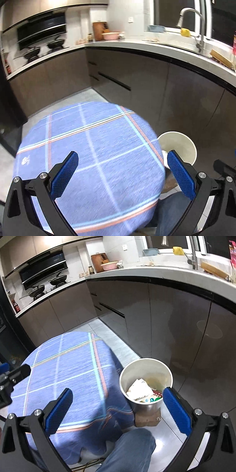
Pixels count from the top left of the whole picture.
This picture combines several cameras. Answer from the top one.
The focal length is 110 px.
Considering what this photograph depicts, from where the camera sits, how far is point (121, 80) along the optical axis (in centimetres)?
101.8

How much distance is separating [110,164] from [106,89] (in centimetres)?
121.6

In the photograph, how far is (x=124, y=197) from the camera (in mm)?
216

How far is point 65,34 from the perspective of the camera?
4.685 feet

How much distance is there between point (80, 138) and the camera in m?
0.37

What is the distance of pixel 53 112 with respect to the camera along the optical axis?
0.49m

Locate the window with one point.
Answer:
(222, 19)

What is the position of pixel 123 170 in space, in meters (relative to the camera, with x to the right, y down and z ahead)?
(0.013, 0.139, 0.272)

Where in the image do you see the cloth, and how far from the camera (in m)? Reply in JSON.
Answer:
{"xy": [90, 159], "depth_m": 0.303}

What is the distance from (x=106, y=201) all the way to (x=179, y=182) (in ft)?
0.69

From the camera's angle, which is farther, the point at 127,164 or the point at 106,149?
the point at 106,149

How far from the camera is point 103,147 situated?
33.3cm

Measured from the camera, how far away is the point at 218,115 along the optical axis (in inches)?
15.24

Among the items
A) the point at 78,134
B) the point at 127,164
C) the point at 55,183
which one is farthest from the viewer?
the point at 78,134

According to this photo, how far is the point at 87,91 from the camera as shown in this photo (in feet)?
5.92

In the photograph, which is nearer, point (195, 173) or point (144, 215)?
point (195, 173)

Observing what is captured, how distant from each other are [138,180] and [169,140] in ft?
1.08

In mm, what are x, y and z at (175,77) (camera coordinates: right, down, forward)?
(319, -233, 538)

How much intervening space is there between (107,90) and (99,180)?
4.061ft
